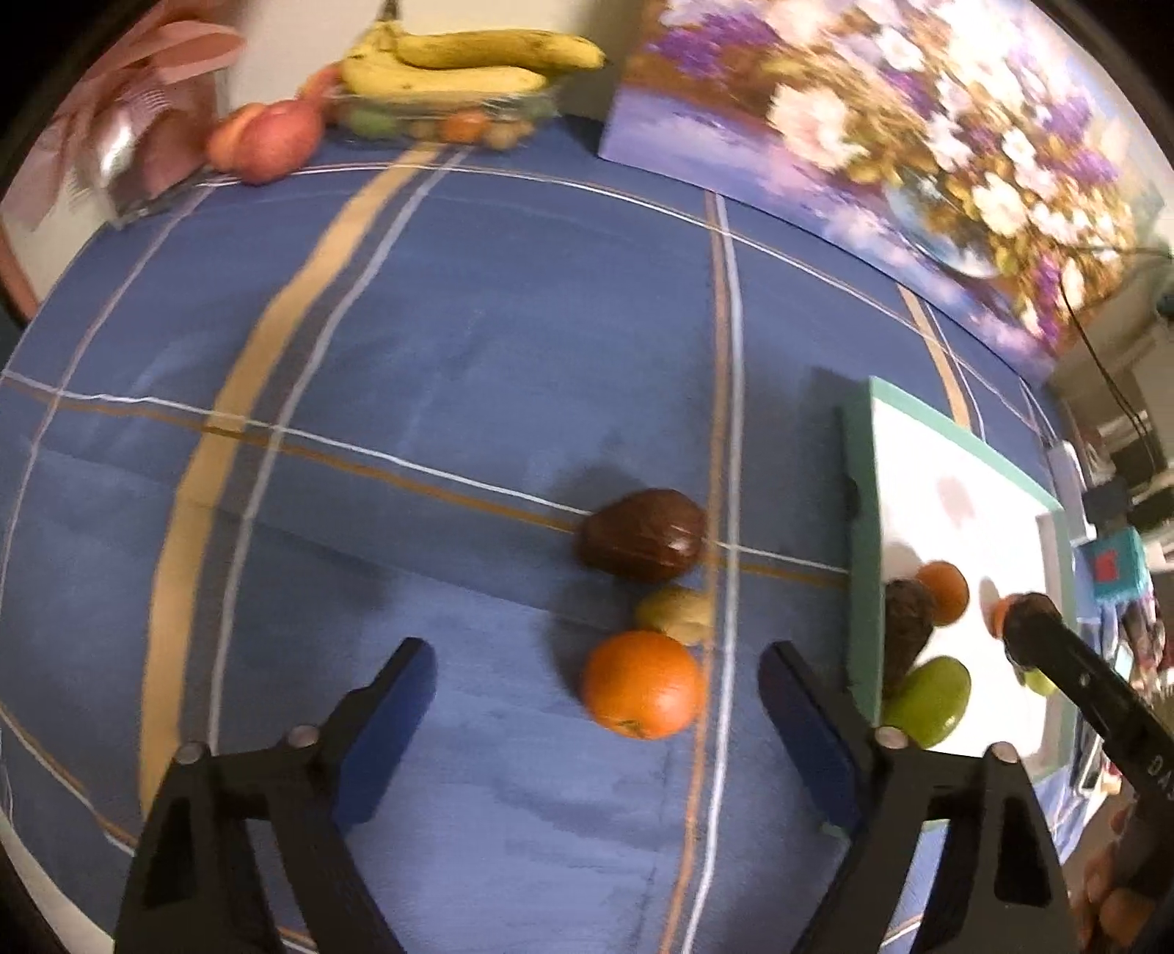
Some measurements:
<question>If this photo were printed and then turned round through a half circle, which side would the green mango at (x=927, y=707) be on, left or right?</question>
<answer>left</answer>
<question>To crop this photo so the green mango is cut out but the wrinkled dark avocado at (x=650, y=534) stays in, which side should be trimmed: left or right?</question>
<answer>right</answer>
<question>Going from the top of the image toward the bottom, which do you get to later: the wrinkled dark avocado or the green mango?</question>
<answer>the green mango</answer>
